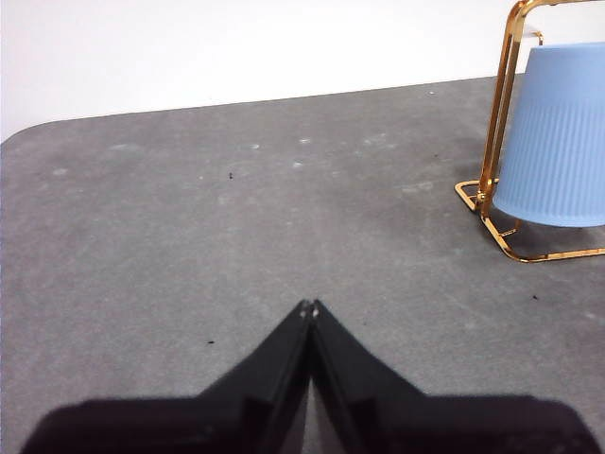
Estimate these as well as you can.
The cup at (559, 138) and the spot at pixel (225, 331) sit about 244 mm from each other.
The scene depth at the spot at pixel (568, 334) is 263 mm.
Of the spot at pixel (433, 430) and the spot at pixel (225, 331), the one sitting further away is the spot at pixel (225, 331).
Of the cup at (559, 138) and the spot at pixel (293, 228), the more distant from the viewpoint is the spot at pixel (293, 228).
Measured from the camera, the farther of the spot at pixel (6, 428) and the spot at pixel (441, 193) is the spot at pixel (441, 193).
The spot at pixel (508, 270) is at a depth of 316 mm.
